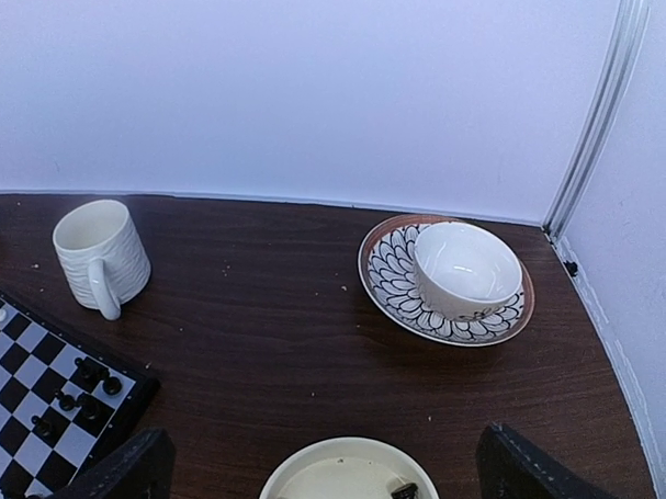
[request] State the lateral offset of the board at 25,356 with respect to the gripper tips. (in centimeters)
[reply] I'd say 30.2 centimetres to the left.
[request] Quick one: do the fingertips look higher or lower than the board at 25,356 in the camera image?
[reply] The fingertips are lower in the camera image.
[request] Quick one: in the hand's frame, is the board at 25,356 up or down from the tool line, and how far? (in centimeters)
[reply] The up/down offset of the board at 25,356 from the tool axis, in the end effector's frame, is 12.3 centimetres down.
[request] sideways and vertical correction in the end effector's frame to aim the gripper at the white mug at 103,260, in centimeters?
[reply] The gripper should go 21.7 centimetres to the left and 4.9 centimetres down.
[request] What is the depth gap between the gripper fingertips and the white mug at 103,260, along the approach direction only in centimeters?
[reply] The white mug at 103,260 is 23.4 centimetres ahead.
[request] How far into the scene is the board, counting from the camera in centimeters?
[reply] 28.6 centimetres.
